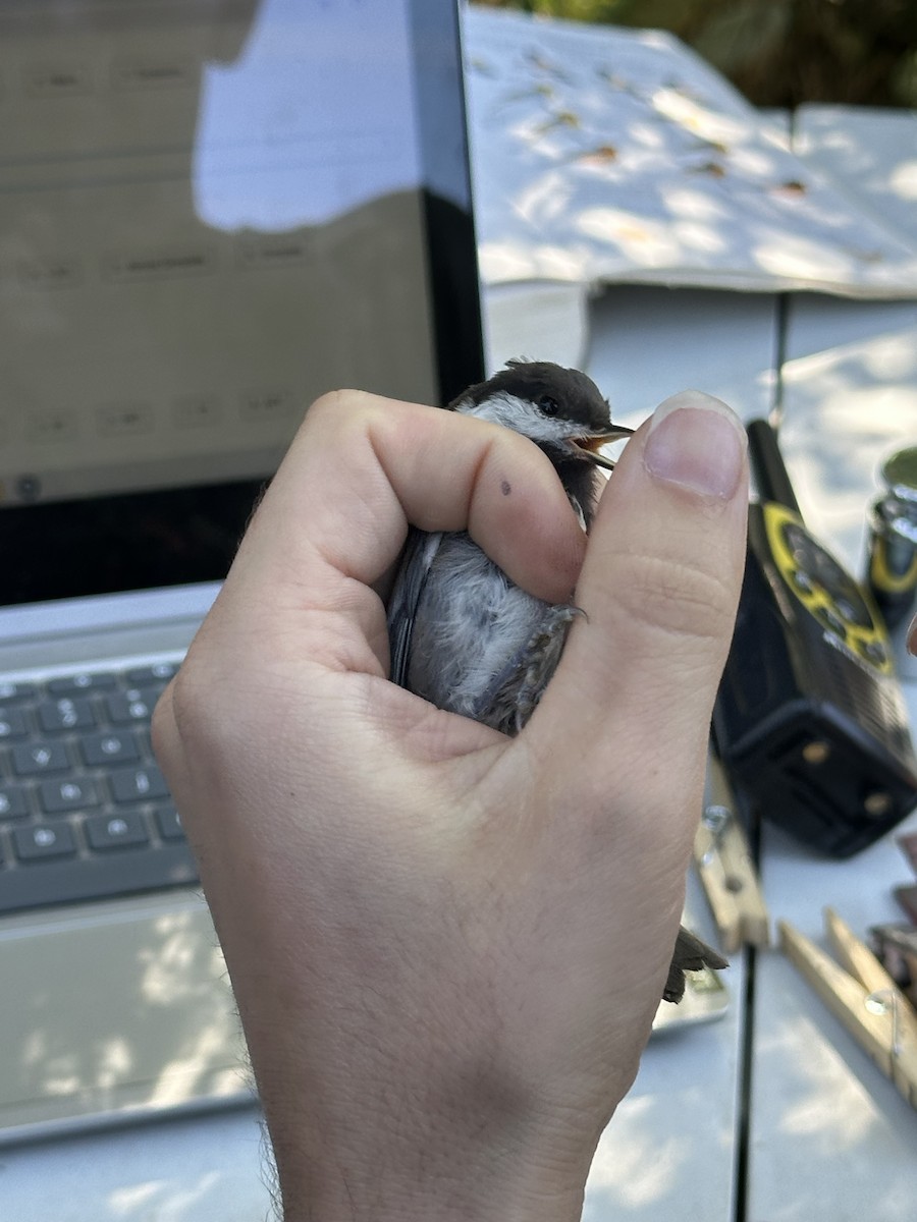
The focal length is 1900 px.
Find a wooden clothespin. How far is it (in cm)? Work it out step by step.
Position in the image: (729, 867)
Endpoints: (711, 754), (744, 942)
Apparent span = sqrt((744 - 711)**2 + (942 - 754)**2) = 191 px
True span ~ 5.5 cm
Distance from the camera = focal length * true span / apparent span = 1900 * 5.5 / 191 = 54.7 cm
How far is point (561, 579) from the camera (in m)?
0.487
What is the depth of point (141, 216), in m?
0.592
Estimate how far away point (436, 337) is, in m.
0.600
